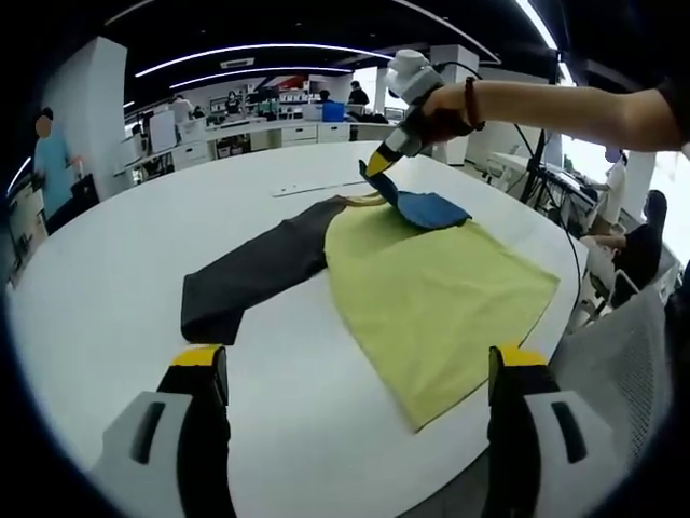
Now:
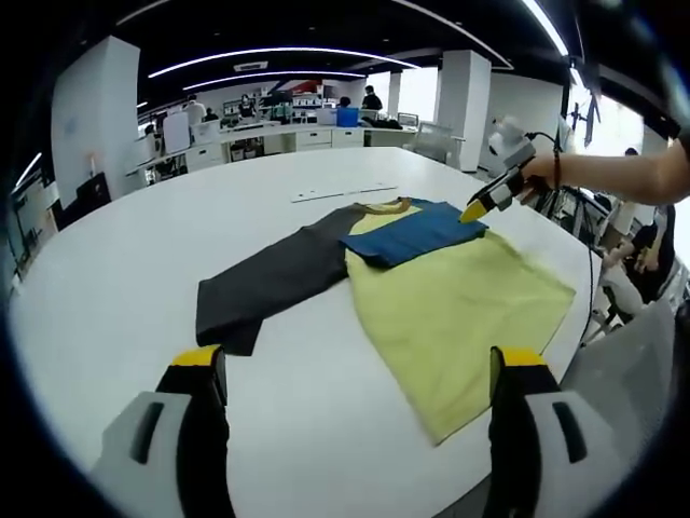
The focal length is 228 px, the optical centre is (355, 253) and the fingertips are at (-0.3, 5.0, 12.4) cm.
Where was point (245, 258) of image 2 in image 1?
[228, 252]
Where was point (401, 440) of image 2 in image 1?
[382, 429]
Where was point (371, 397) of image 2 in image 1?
[349, 384]
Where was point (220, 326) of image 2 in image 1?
[204, 317]
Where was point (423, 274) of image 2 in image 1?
[400, 262]
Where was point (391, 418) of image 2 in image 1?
[371, 405]
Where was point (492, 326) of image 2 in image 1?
[471, 314]
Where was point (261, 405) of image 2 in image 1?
[243, 393]
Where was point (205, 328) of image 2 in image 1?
[189, 320]
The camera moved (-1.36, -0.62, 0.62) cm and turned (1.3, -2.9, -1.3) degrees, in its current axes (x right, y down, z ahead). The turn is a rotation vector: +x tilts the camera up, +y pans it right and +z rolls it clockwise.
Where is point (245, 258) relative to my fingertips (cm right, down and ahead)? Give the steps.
Same point in image 1: (228, 252)
Lens distortion: too large to triangulate
Depth ~ 32.1 cm
Right of the camera ~ -16.9 cm
Down from the camera ~ 0.8 cm
Offset = (right, down, depth) - fingertips = (-16.9, 0.8, 32.1) - (-0.3, 5.0, 12.4) = (-16.6, -4.2, 19.7) cm
Would the fingertips close on that exact spot? no
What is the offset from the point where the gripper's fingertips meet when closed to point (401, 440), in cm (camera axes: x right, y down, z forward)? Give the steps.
Same point in image 1: (382, 429)
Lens distortion: too large to triangulate
Depth ~ 13.6 cm
Right of the camera ~ 3.8 cm
Down from the camera ~ 15.3 cm
Offset = (right, down, depth) - fingertips = (3.8, 15.3, 13.6) - (-0.3, 5.0, 12.4) = (4.1, 10.3, 1.2) cm
Would the fingertips close on that exact spot? no
